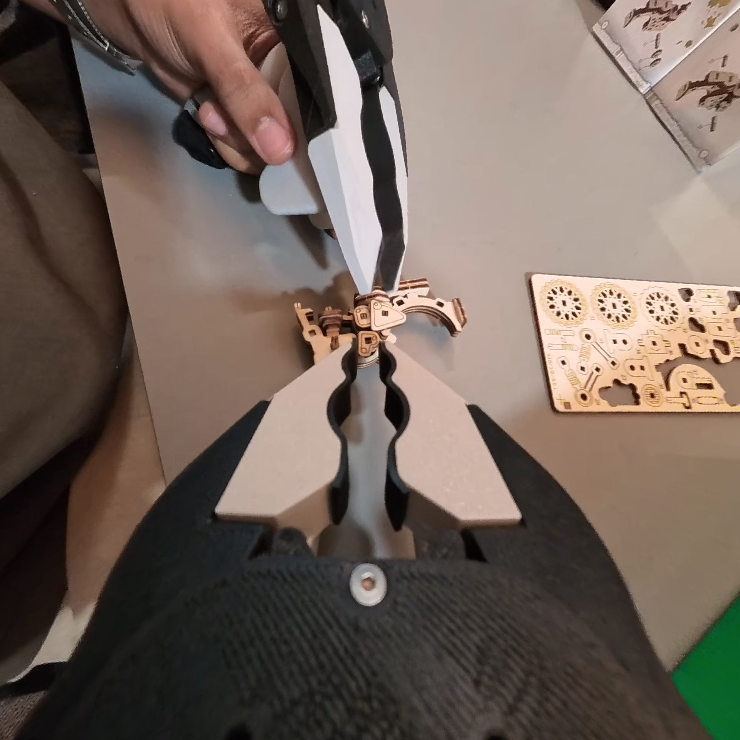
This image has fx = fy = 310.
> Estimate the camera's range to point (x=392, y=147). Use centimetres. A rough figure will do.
That's 15 cm.
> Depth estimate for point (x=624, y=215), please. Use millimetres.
Point (x=624, y=215) sits about 234 mm away.
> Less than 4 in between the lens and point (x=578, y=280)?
nope
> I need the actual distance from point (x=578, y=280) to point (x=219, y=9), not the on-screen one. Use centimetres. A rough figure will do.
Around 24 cm.
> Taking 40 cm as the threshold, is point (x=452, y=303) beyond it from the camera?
nope
